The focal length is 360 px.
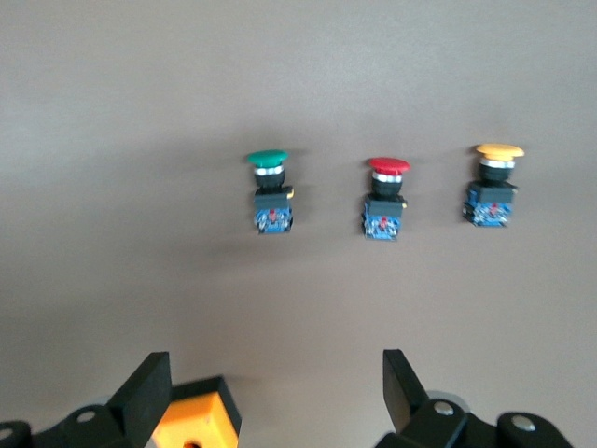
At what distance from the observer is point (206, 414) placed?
1.266ft

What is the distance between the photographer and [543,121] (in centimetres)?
34.6

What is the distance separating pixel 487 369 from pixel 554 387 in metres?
0.092

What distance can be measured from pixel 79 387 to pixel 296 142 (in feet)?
1.340

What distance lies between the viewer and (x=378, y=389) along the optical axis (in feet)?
1.471

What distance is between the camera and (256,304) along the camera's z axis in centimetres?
41.2

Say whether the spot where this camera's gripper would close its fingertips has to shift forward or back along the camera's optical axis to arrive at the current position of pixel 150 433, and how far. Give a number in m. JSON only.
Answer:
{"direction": "back", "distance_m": 0.037}

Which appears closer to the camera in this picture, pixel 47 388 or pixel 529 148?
pixel 529 148

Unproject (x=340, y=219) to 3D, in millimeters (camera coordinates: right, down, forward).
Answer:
(42, -6, 380)

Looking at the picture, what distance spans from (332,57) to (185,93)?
14.3cm

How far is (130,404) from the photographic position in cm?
11.4

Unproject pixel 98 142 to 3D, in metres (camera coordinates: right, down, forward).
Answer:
(-0.202, -0.083, 0.357)

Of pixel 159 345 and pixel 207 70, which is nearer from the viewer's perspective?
pixel 207 70

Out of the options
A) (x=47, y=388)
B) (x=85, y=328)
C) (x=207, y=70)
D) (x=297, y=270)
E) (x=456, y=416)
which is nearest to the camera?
(x=456, y=416)

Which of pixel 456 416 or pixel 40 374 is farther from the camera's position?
pixel 40 374

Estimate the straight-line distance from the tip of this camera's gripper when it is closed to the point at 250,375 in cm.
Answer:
31.0

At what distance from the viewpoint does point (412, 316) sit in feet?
1.362

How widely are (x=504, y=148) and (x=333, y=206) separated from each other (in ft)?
0.555

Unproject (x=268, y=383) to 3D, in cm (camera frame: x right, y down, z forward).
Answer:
(-4.0, 19.6, 44.7)

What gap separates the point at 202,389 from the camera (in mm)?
428

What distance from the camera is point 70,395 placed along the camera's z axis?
455 millimetres

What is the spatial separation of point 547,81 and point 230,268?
363 mm

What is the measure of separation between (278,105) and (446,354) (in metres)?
0.344

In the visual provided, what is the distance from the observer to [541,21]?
319mm

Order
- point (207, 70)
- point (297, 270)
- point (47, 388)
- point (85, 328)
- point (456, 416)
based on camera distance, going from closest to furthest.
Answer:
point (456, 416)
point (207, 70)
point (297, 270)
point (85, 328)
point (47, 388)

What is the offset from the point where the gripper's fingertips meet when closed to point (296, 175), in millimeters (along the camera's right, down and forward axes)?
(6, -110, 203)

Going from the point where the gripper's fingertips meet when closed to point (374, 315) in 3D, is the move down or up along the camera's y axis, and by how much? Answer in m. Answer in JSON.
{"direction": "down", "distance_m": 0.043}
